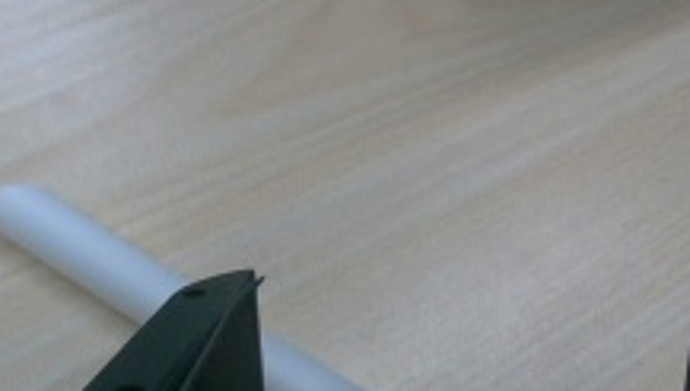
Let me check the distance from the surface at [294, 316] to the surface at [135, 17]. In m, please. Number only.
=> 0.104
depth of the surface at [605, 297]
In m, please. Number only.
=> 0.144
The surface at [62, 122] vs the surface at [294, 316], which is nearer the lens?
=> surface at [294, 316]
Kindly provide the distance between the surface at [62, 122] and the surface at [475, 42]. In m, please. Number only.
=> 0.108
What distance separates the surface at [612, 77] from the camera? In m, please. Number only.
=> 0.186
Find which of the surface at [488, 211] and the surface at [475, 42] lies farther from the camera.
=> surface at [475, 42]
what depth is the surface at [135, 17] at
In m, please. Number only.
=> 0.202
